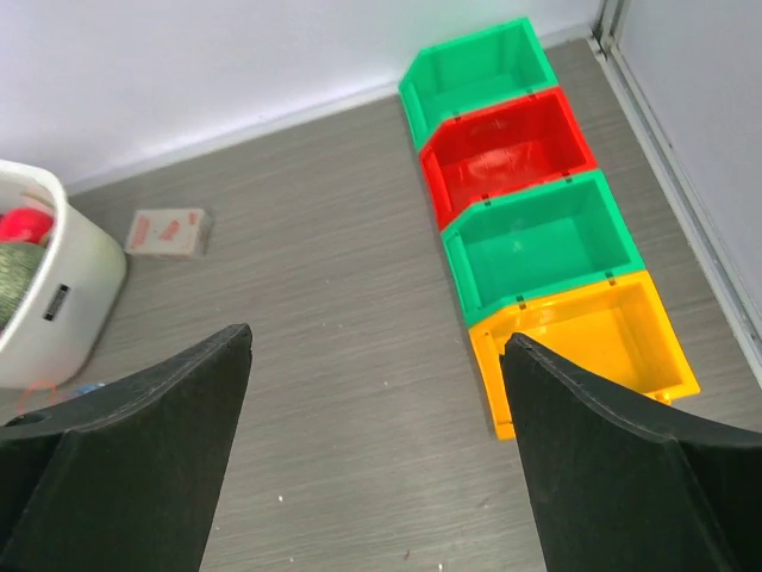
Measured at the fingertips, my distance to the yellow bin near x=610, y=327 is 17.3 in.
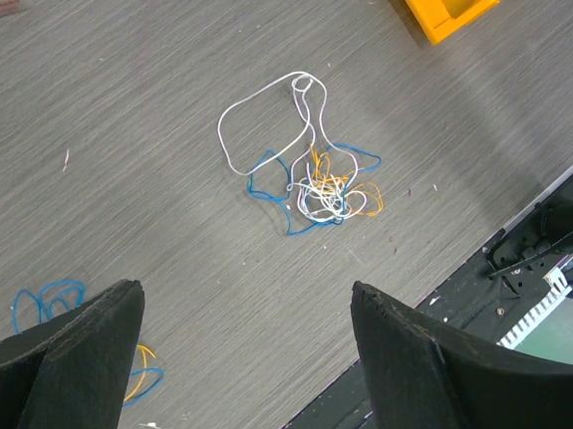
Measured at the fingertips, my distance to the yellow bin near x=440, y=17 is 17.4 in.
